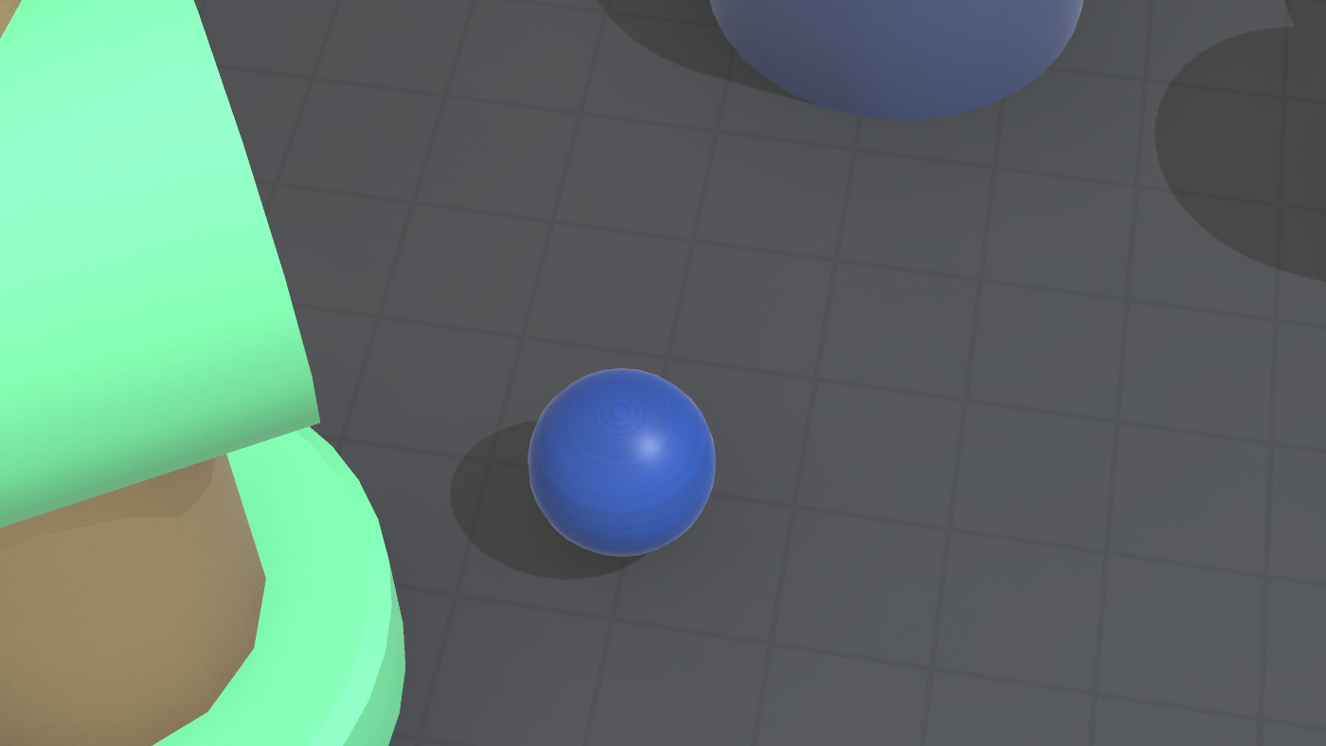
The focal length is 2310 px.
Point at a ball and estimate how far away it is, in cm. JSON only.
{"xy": [621, 462], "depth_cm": 46.9}
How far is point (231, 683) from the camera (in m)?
0.444
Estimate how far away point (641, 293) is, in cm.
53.8
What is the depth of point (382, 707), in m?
0.459
